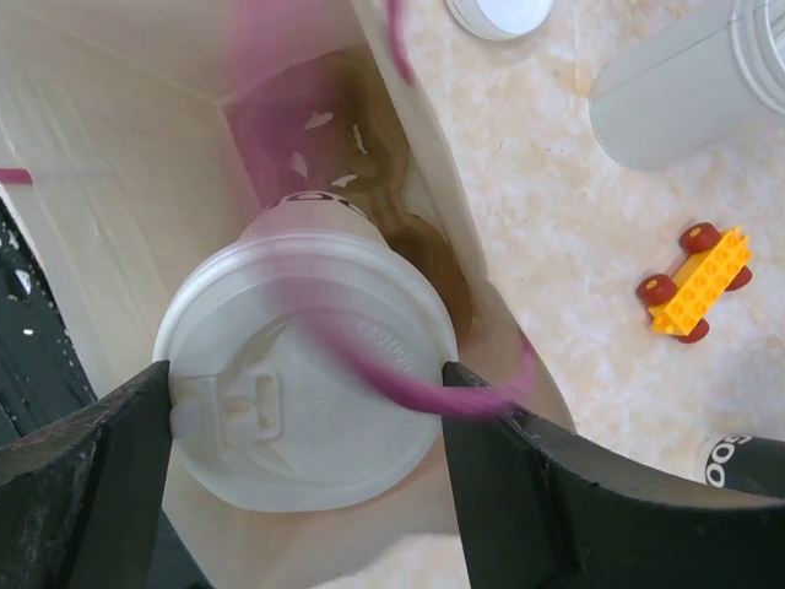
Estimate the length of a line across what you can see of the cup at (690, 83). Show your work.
Actual size ≈ 14.5 cm
Edges: (590, 115), (778, 55)
Size in pixels = sqrt((778 - 590)^2 + (115 - 55)^2) = 197 px
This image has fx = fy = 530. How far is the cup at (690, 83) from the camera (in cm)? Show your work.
Distance = focal length * actual size / size in pixels = 530 * 14.5 / 197 = 39.0 cm
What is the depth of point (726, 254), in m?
0.445
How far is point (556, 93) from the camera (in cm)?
44.9
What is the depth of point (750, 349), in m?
0.486
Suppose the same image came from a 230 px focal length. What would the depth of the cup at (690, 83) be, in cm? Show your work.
Distance = focal length * actual size / size in pixels = 230 * 14.5 / 197 = 16.9 cm
